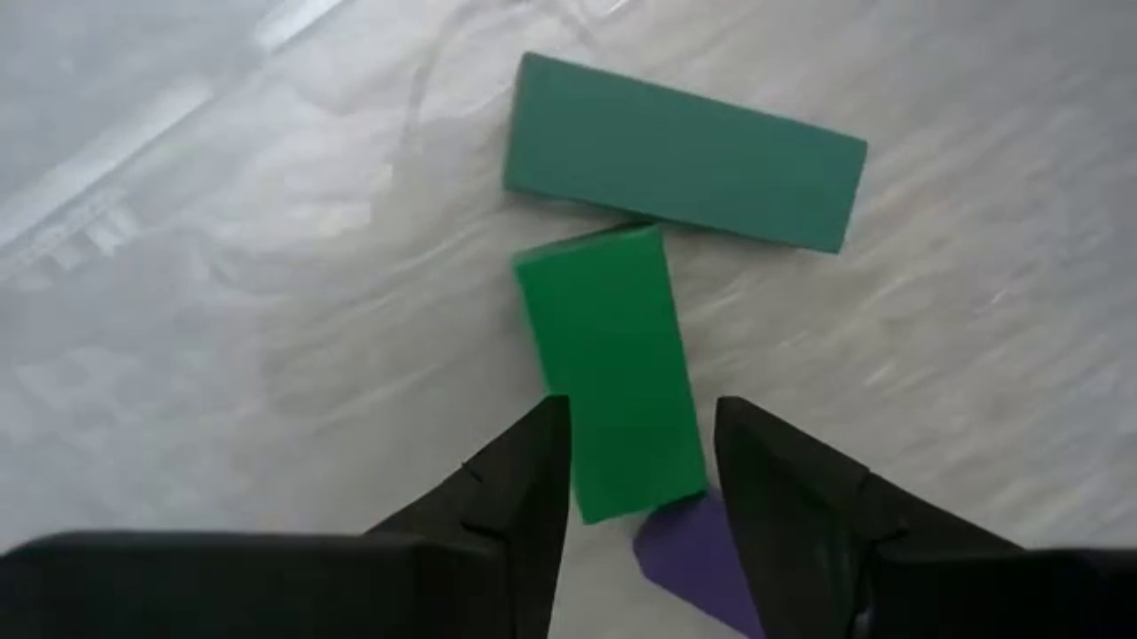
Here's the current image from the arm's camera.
1. What's the minimum gripper opening that fits around the green block at pixel (629, 144)? Use cm. Format: JSON
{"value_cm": 2.5}
2. Which of the two, the purple block at pixel (684, 542) or the green block at pixel (629, 144), is further from the camera? Format: JSON
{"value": "purple block"}
3. What's your best estimate of how long the green block at pixel (629, 144) is? Use cm. Format: JSON
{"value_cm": 7.5}
